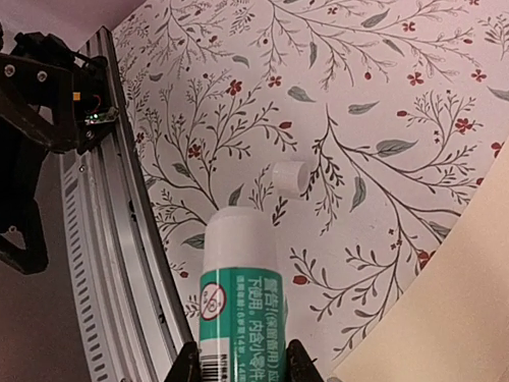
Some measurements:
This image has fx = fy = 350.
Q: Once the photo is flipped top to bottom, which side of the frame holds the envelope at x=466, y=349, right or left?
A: right
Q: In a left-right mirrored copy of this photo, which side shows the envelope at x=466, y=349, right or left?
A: left
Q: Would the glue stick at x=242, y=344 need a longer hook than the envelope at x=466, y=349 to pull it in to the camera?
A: no
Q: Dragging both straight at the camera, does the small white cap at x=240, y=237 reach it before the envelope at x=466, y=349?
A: yes
